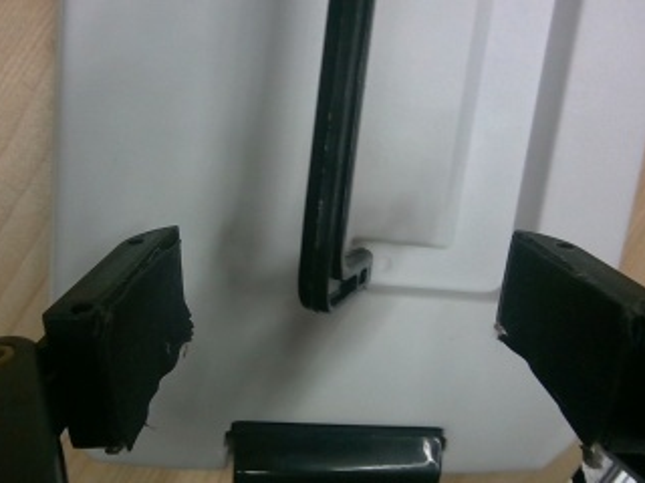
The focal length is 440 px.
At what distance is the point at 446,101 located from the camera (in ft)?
0.443

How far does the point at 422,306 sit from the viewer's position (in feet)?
0.463

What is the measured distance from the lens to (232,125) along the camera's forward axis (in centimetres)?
12.3

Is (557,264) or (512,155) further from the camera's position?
(512,155)

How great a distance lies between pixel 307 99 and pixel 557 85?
0.257ft

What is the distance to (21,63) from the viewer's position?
0.431ft

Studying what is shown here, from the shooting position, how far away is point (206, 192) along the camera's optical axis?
12.4 centimetres

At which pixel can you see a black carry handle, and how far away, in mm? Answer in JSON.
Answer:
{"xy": [333, 164], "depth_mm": 86}

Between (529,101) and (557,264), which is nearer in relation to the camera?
(557,264)

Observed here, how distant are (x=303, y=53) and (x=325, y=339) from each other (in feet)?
0.280

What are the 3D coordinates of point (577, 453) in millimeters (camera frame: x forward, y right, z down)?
(184, 105, 88)

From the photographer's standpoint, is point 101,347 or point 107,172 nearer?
point 101,347

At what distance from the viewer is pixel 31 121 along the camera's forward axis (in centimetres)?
13.5

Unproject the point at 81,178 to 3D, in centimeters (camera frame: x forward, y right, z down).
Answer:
(11.8, -6.7, -1.8)

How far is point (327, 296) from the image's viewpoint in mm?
92

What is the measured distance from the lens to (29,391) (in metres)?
0.056

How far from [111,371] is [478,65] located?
129 mm

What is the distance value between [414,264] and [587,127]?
0.069m
